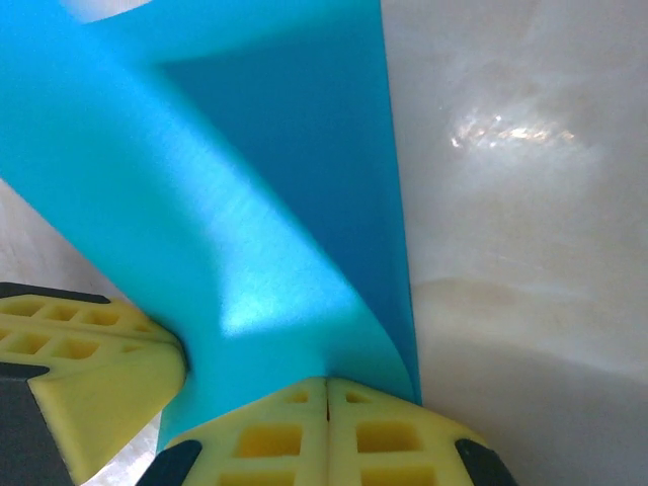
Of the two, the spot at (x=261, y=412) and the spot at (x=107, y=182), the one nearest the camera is the spot at (x=261, y=412).
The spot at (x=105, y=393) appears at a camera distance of 10.8 centimeters.
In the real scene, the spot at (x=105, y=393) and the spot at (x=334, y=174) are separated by 8.9 centimeters, point to point.
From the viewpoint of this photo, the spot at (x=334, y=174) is 7.4 centimeters away.
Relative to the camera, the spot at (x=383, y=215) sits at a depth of 7.1 centimeters.
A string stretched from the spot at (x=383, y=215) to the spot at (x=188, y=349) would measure 8.6 centimeters.
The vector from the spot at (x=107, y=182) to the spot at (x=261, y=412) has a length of 9.0 centimeters.
